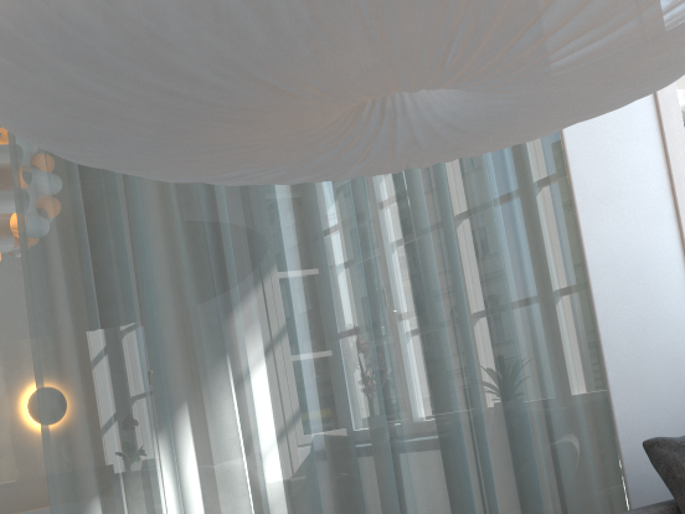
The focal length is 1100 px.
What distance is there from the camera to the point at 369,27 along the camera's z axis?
4.83 feet

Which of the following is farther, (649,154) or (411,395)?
(649,154)

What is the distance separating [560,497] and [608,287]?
723 mm

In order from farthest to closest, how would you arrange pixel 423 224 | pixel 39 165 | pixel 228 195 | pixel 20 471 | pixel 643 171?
1. pixel 643 171
2. pixel 423 224
3. pixel 228 195
4. pixel 39 165
5. pixel 20 471

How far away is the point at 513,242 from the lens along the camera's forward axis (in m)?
3.45

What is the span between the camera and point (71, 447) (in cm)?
269

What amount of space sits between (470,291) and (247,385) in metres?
0.80

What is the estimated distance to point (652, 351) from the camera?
363 cm

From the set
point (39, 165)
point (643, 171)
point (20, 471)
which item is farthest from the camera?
point (643, 171)

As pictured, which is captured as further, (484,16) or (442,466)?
(442,466)

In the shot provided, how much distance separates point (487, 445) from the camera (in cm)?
325

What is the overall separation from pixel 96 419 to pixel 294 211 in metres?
0.81

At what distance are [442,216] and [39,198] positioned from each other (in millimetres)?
1200

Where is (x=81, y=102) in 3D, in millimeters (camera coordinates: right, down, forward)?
(-389, -229, 1669)

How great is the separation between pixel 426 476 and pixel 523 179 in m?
1.02

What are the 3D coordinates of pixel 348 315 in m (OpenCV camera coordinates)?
(0.02, 0.17, 3.12)

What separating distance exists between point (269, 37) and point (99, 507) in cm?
160

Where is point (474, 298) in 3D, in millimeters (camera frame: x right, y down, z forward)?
(404, 128, 3338)

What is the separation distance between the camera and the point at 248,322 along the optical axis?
2974mm

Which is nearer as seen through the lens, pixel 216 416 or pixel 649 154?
pixel 216 416

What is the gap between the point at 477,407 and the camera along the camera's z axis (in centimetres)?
326

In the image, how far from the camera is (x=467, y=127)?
2.04 metres

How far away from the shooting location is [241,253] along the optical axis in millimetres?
3005
